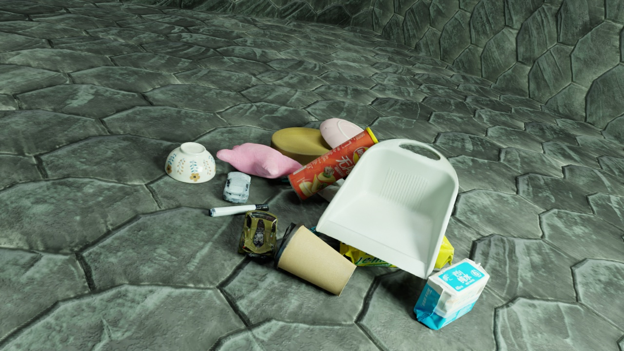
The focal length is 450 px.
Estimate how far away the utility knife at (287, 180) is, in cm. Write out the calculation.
Opposite edges: (277, 178), (345, 180)
Physical span across the line of sight ≈ 16.3 cm
Apparent span = √((345 - 277)² + (180 - 178)²) = 68 px
Distance = focal length × physical span / apparent span = 450 × 16.3 / 68 = 107.9 cm
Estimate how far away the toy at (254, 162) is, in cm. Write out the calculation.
Opposite edges: (219, 150), (298, 168)
Physical span across the line of sight ≈ 19.6 cm
Apparent span = √((298 - 219)² + (168 - 150)²) = 81 px
Distance = focal length × physical span / apparent span = 450 × 19.6 / 81 = 108.9 cm
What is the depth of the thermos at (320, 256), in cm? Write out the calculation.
Opposite edges: (281, 242), (352, 274)
Physical span across the line of sight ≈ 13.7 cm
Apparent span = √((352 - 281)² + (274 - 242)²) = 78 px
Distance = focal length × physical span / apparent span = 450 × 13.7 / 78 = 79.0 cm
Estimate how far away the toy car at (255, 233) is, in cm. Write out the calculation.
Opposite edges: (258, 210), (258, 257)
Physical span across the line of sight ≈ 9.2 cm
Apparent span = 257 - 210 = 47 px
Distance = focal length × physical span / apparent span = 450 × 9.2 / 47 = 88.1 cm
